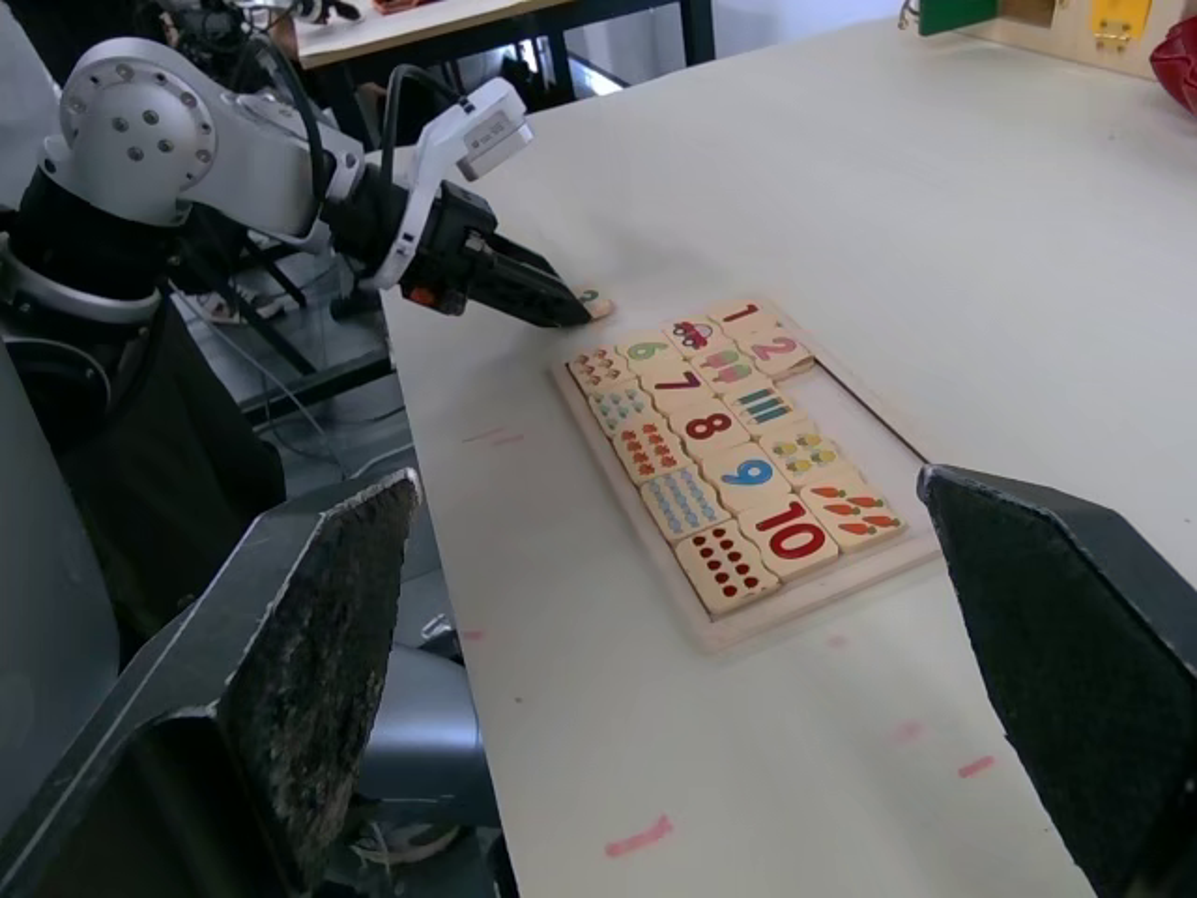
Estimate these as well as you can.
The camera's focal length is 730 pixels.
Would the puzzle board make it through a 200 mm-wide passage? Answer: yes
